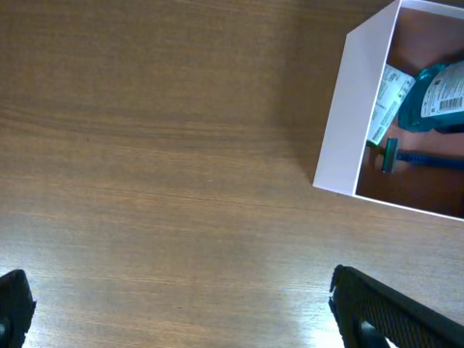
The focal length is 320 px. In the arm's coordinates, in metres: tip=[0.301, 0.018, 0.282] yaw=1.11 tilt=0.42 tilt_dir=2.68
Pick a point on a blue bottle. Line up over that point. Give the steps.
Blue bottle: at (448, 105)
Where the gripper would land: (184, 193)
Offset right in the image ≈ 0.263 m
Offset up in the image ≈ 0.098 m
Image right, in the arm's axes = (cos(yaw), sin(yaw)) = (cos(1.11), sin(1.11)) = (0.445, 0.896)
Image up, in the arm's axes = (-sin(yaw), cos(yaw)) = (-0.896, 0.445)
Move = offset right · image right + offset up · image up = 0.263 · (0.445, 0.896) + 0.098 · (-0.896, 0.445) = (0.029, 0.279) m
New position = tip + move = (0.301, 0.018) + (0.029, 0.279) = (0.330, 0.297) m
Distance to move = √(0.029² + 0.279²) = 0.281 m
Lined up before the move (within 0.02 m)? 0.281 ≥ 0.02, so no
